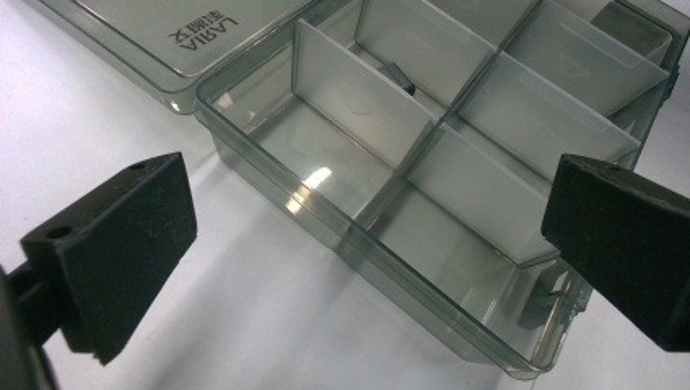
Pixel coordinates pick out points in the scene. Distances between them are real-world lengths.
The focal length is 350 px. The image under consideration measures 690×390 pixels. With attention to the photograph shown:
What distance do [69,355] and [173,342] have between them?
3.0 cm

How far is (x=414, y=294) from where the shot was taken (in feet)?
0.329

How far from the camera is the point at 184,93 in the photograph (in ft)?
0.383

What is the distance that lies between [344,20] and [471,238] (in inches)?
4.79

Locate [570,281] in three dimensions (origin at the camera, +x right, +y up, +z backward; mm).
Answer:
(69, -26, -107)

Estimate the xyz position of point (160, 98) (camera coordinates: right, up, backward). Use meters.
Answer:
(-0.065, 0.034, -0.123)

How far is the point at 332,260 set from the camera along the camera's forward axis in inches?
5.41

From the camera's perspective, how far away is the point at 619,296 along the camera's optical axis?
2.80 inches

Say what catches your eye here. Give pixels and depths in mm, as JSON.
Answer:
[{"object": "lid", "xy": [187, 31], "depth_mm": 145}, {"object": "box", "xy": [269, 174], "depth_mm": 107}]

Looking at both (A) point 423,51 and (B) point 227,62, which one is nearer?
(B) point 227,62

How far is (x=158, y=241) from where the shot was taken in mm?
74

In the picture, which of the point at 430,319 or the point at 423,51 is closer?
the point at 430,319

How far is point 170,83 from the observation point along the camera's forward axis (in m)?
0.127

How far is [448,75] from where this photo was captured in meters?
0.161

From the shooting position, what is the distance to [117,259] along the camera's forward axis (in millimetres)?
63

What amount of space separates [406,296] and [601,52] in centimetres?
14.3

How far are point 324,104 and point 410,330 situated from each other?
3.89 inches
